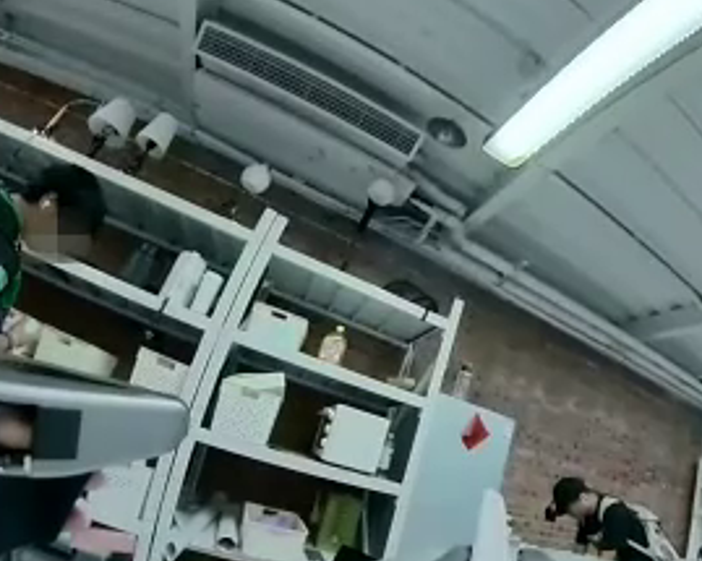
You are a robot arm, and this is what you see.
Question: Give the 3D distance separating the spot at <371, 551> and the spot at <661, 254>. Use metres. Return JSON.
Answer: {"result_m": 2.6}

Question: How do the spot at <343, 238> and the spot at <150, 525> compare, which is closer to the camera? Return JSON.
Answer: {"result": "spot at <150, 525>"}

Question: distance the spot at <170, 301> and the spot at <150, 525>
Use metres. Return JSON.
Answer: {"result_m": 0.9}

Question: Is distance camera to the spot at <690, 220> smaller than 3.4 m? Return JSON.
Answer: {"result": true}

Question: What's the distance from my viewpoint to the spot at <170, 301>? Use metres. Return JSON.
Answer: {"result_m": 1.7}

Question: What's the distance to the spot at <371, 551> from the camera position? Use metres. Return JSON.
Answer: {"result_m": 1.7}

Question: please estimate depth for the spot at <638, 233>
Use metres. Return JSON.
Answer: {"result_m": 2.1}

